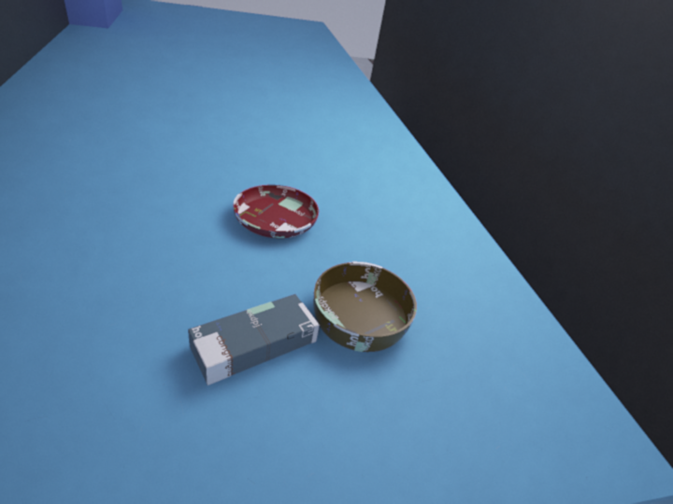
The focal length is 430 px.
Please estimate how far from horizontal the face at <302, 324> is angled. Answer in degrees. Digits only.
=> 1
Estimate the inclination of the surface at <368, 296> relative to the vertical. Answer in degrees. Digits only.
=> 90
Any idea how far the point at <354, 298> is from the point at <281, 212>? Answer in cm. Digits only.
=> 19
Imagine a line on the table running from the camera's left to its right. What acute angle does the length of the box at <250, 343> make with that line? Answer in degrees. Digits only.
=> 33
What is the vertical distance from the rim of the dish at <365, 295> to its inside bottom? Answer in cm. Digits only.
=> 3
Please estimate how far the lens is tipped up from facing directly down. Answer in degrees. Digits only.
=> 52
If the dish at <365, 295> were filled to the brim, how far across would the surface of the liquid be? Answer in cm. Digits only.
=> 11
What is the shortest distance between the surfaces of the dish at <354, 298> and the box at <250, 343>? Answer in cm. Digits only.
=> 1
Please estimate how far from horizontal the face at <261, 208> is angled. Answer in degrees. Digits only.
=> 0
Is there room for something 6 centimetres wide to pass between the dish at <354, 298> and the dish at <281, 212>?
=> Yes.
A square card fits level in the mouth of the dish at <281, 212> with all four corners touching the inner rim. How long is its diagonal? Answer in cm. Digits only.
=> 12
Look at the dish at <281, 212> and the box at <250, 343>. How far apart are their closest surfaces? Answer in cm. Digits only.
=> 12
